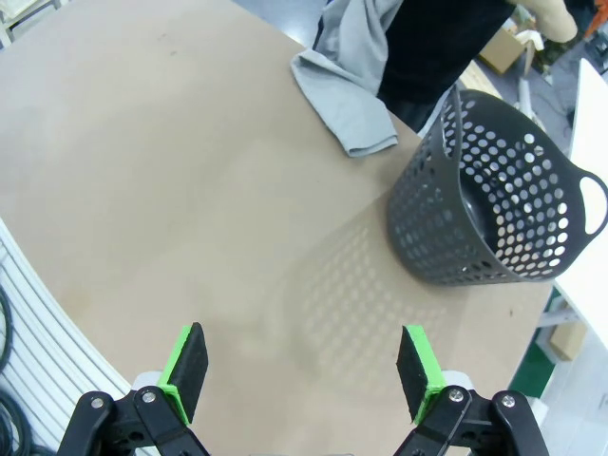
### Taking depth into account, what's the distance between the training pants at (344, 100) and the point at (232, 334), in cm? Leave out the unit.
41.7

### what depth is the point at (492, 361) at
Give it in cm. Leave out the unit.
48.6

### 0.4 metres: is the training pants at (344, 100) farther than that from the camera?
Yes.

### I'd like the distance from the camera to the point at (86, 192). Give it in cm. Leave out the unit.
42.5

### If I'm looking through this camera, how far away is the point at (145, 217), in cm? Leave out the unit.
43.5

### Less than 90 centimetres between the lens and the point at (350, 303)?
Yes.

